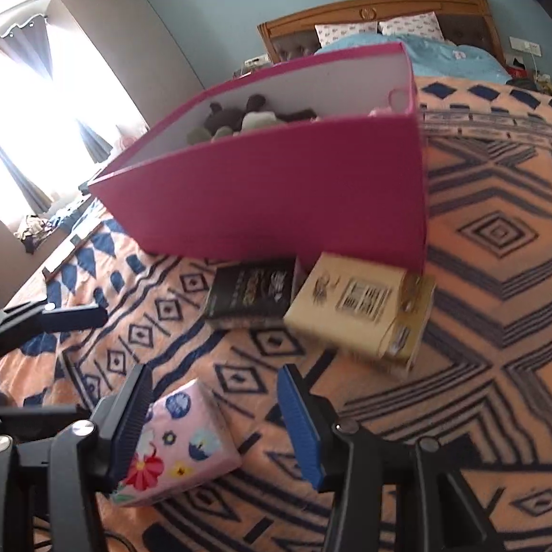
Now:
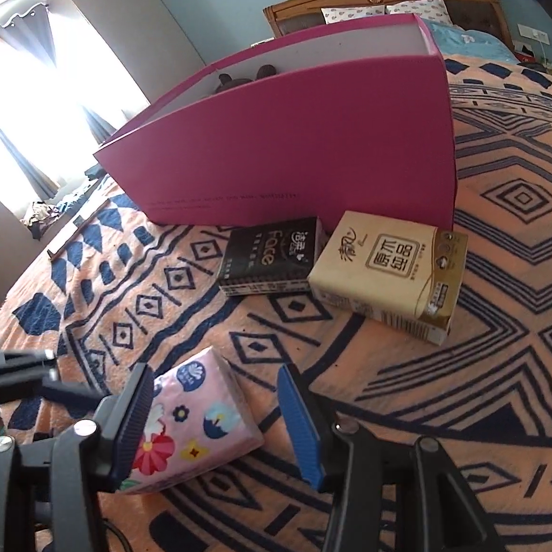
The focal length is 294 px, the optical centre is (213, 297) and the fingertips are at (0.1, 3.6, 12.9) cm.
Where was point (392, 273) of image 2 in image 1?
[359, 315]
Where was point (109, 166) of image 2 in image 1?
[103, 198]
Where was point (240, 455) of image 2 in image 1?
[221, 474]
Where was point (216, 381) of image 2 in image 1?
[200, 410]
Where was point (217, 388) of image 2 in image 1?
[200, 416]
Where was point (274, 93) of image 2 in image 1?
[261, 145]
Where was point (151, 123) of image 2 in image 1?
[144, 164]
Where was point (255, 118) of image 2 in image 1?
[240, 167]
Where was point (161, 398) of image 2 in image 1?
[152, 424]
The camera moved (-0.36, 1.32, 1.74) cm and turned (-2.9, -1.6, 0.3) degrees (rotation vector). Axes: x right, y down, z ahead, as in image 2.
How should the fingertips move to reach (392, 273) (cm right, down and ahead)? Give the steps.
Same point in image 1: (359, 315)
Lens distortion: too large to triangulate
Depth ~ 11.3 cm
Right of the camera ~ 8.0 cm
Down from the camera ~ -1.1 cm
Offset = (right, down, depth) - fingertips = (8.0, -1.1, 11.3) - (0.1, 3.6, 12.9) = (7.9, -4.7, -1.6) cm
Is that point where the fingertips would close? no
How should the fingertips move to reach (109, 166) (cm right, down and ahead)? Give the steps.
Same point in image 1: (103, 198)
Lens distortion: too large to triangulate
Depth ~ 25.4 cm
Right of the camera ~ -10.2 cm
Down from the camera ~ -12.8 cm
Offset = (right, down, depth) - fingertips = (-10.2, -12.8, 25.4) - (0.1, 3.6, 12.9) = (-10.3, -16.4, 12.5) cm
Is that point where the fingertips would close? no
